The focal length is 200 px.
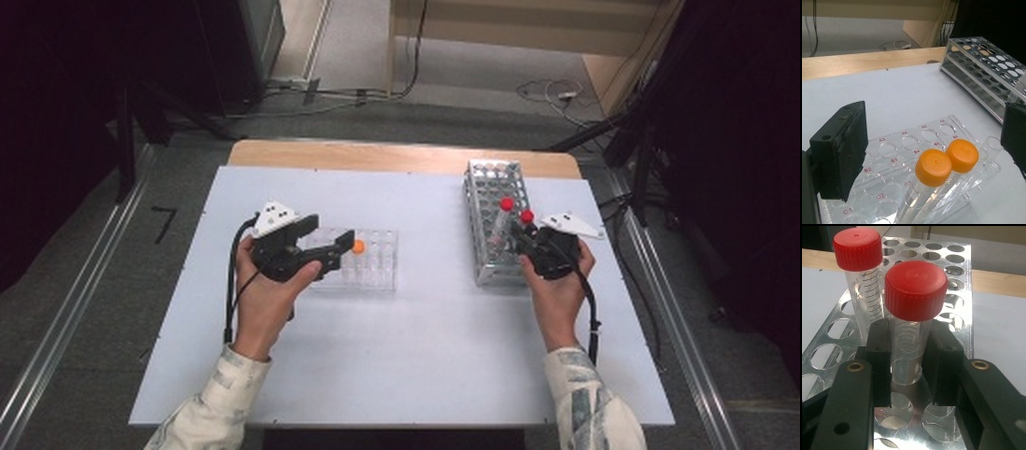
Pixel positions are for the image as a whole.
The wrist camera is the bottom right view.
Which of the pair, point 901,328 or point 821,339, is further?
point 821,339

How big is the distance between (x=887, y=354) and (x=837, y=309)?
0.089 m

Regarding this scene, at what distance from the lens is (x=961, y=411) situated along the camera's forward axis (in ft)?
0.262

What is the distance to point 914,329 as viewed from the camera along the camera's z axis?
68 millimetres

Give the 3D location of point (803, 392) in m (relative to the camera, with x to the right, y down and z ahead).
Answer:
(-0.100, 0.050, 0.173)

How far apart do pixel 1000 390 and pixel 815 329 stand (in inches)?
8.62

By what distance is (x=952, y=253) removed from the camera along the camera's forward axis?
0.217 m

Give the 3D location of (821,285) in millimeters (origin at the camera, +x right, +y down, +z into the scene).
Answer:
(-138, -79, 288)

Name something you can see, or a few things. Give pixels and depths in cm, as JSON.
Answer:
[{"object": "metal rack", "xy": [835, 352], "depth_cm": 10.9}]

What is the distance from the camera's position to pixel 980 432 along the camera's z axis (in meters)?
0.070

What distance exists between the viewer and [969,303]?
0.523 feet

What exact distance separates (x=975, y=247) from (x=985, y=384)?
230.0 centimetres

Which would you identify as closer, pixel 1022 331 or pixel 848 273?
pixel 848 273

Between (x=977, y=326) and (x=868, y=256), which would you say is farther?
(x=977, y=326)

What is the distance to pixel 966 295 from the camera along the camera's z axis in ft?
0.542

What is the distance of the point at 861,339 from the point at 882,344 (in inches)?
1.69

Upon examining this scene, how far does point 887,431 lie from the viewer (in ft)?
0.271

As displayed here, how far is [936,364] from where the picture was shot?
80mm
